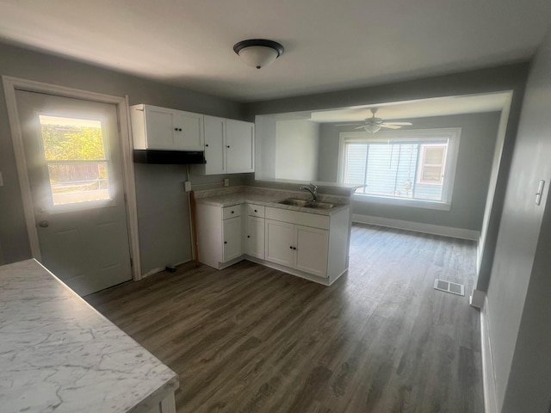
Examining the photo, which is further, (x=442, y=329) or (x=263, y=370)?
(x=442, y=329)

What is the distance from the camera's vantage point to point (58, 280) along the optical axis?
1240mm

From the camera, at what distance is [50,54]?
228 centimetres

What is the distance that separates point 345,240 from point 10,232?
135 inches

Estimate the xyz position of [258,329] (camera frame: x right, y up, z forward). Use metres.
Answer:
(-0.15, -1.10, 2.33)

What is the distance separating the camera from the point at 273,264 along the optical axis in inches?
140

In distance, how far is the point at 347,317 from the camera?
8.26ft

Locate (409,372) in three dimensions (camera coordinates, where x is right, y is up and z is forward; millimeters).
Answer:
(973, -1211, 1882)

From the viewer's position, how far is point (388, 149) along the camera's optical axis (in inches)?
229

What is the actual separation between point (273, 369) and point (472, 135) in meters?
5.20

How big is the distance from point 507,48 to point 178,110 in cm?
310

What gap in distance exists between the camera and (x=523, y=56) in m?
2.14

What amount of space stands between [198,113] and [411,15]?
273 cm

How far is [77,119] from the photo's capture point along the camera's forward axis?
8.38 feet

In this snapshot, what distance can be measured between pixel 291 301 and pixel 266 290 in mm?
353

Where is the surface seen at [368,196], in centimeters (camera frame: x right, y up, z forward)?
(215, 23, 602)

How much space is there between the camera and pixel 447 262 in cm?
382

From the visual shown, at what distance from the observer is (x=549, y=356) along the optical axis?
2.96 feet

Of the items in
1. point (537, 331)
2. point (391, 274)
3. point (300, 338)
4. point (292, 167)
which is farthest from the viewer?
point (292, 167)

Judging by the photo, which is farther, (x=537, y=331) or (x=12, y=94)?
(x=12, y=94)

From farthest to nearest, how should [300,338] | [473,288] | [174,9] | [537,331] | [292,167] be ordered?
[292,167] > [473,288] > [300,338] > [174,9] > [537,331]

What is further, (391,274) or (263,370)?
(391,274)

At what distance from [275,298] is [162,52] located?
257cm
